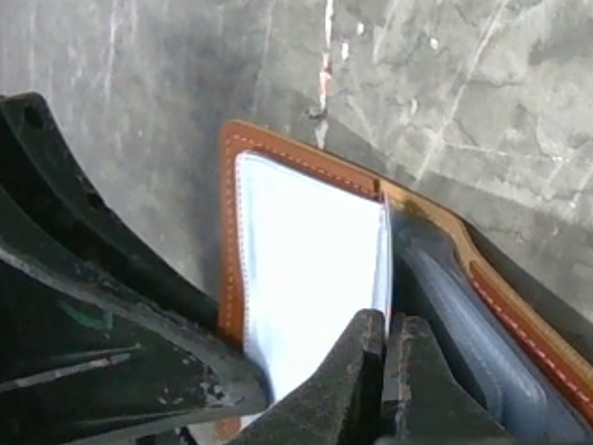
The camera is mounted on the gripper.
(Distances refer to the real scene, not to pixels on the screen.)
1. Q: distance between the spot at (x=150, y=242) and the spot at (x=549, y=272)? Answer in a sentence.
That's roughly 24.7 cm.
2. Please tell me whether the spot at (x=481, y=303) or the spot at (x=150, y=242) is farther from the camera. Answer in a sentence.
The spot at (x=150, y=242) is further.
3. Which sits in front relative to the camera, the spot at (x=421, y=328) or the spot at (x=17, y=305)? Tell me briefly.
Looks like the spot at (x=421, y=328).
